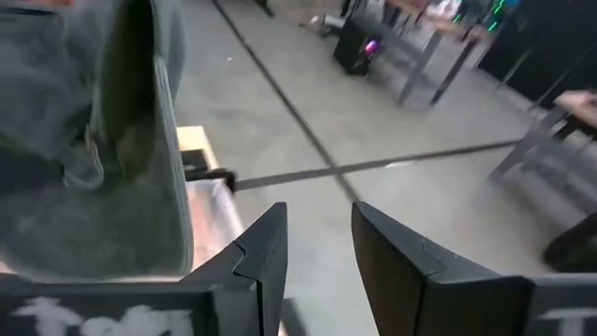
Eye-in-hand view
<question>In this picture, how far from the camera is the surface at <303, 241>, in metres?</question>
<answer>1.654 metres</answer>
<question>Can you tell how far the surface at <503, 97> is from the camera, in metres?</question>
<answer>4.295 metres</answer>
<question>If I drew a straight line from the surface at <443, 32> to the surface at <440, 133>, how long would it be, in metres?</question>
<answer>0.927 metres</answer>
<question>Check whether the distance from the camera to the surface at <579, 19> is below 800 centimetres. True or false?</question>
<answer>true</answer>
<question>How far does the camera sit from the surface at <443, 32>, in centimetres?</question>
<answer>271.9 centimetres</answer>
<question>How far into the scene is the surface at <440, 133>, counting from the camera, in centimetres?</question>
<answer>299.7 centimetres</answer>
